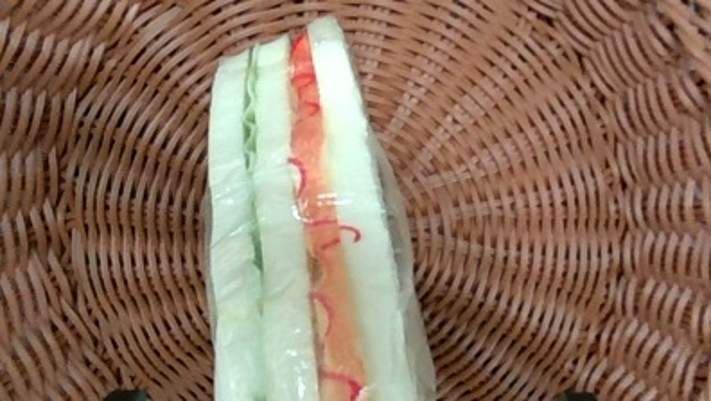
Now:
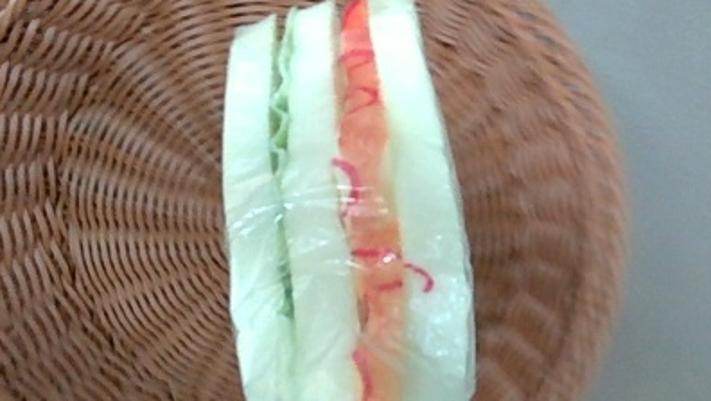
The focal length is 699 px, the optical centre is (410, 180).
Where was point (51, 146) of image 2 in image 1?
[54, 132]
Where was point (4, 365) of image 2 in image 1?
out of view
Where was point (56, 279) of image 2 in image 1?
[53, 299]
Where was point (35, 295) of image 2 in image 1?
[26, 319]
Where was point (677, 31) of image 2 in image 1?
out of view
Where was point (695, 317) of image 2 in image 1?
out of view
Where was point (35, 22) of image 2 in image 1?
out of view
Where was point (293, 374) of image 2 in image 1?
moved
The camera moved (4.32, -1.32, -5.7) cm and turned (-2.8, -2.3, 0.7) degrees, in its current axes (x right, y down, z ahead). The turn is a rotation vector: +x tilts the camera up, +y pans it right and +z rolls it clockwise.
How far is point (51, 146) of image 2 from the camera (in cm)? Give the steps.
In image 1: (54, 132)
Lens distortion: small
With the camera's turn undone = (54, 132) rotated by (2.8, 2.3, -0.7) degrees = (86, 103)
Shift in y = 103 - 146 = -43 px
Pixels from centre = 103 - 180 = -77 px
Depth = (focal length * move down - pixels from centre * move ahead) / shift = (699 * (-1.32) - (-77) * (-5.7)) / (-43) = (-922.68 - 438.9) / (-43) = -1361.58 / (-43) = 31.7 cm
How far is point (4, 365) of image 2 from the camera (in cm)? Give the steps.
In image 1: out of view, so can't triangulate
Depth ≈ 30.6 cm
